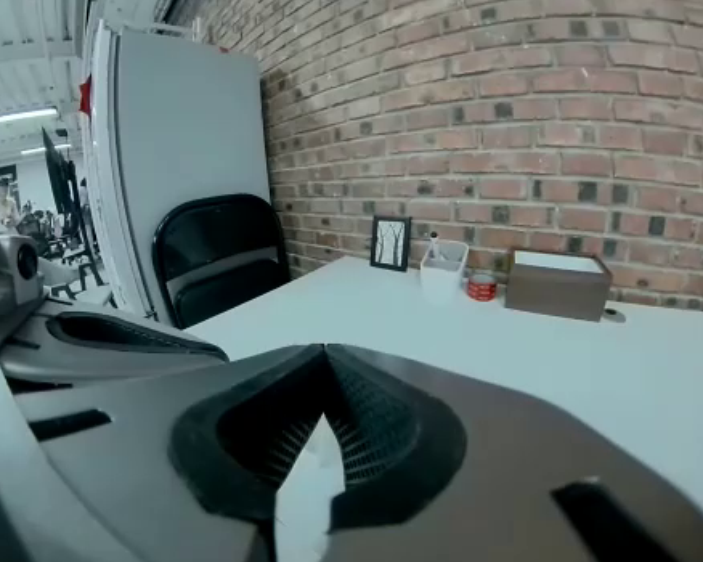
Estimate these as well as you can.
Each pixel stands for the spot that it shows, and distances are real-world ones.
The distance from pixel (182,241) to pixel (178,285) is 14.0 centimetres.
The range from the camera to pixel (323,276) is 68.9 centimetres.
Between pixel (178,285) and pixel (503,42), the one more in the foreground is pixel (503,42).
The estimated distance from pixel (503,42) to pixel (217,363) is 72.0 centimetres.
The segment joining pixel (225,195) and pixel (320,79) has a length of 49.4 centimetres.
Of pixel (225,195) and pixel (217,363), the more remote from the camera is pixel (225,195).
